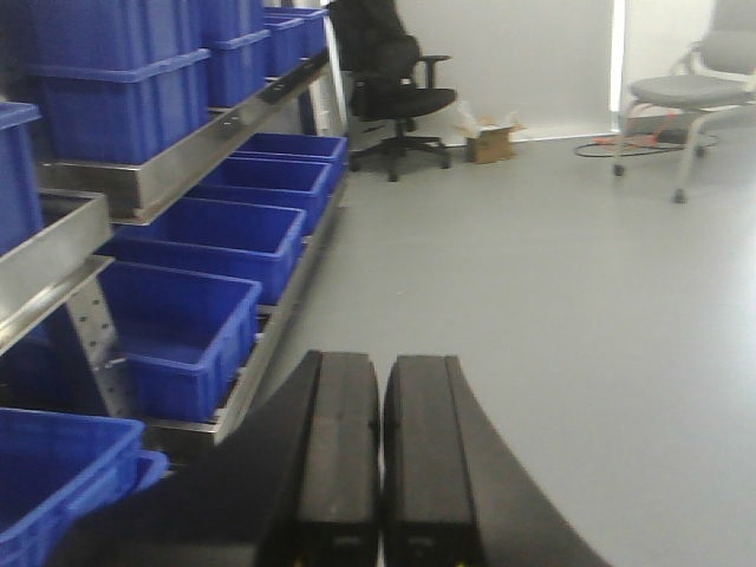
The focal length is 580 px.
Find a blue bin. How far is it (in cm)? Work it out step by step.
Position in the image: (19, 212)
Edges: (21, 104), (21, 242)
Apparent span = 242 − 104 = 138 px
True span ≈ 16.0 cm
Depth = focal length × true span / apparent span = 580 × 16.0 / 138 = 67.2 cm
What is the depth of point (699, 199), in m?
2.525
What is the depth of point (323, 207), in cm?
228.0
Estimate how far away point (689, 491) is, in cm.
120.8
